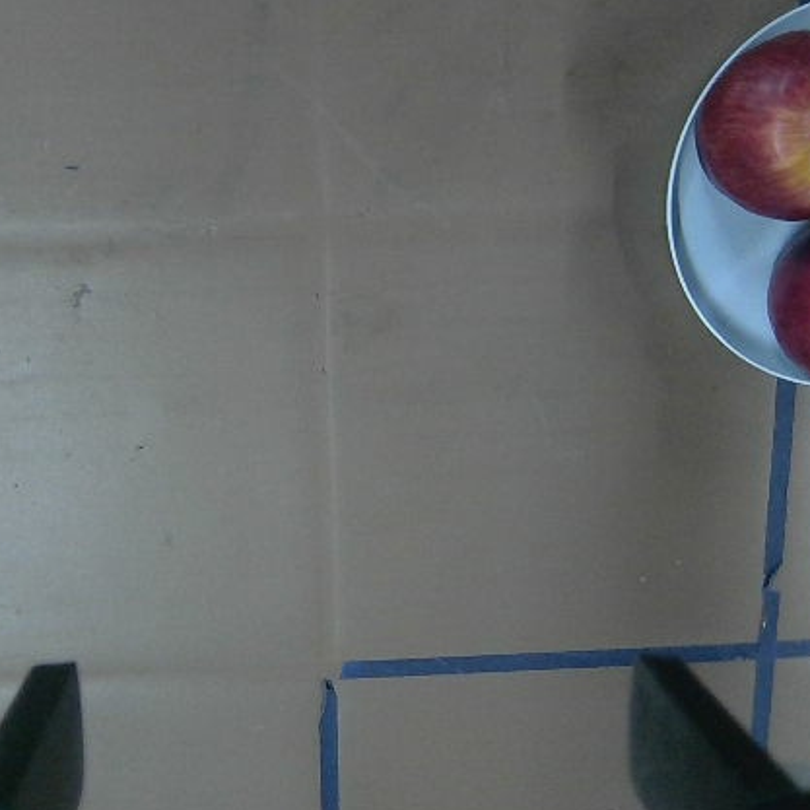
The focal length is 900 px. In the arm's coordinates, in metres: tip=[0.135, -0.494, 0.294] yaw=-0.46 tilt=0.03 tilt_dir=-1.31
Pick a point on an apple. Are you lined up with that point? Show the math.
Apple: at (799, 121)
Where the gripper would land: (301, 400)
Offset right in the picture ≈ 0.201 m
Offset up in the picture ≈ 0.123 m
Picture right, in the arm's axes = (cos(yaw), sin(yaw)) = (cos(-0.46), sin(-0.46)) = (0.896, -0.444)
Picture up, in the arm's axes = (-sin(yaw), cos(yaw)) = (0.444, 0.896)
Move = offset right × picture right + offset up × picture up = 0.201 × (0.896, -0.444) + 0.123 × (0.444, 0.896) = (0.235, 0.021) m
Target = tip + move = (0.135, -0.494) + (0.235, 0.021) = (0.370, -0.473) m
Length of the move = √(0.235² + 0.021²) = 0.236 m
Lined up (within 0.02 m)? 0.236 ≥ 0.02, so no
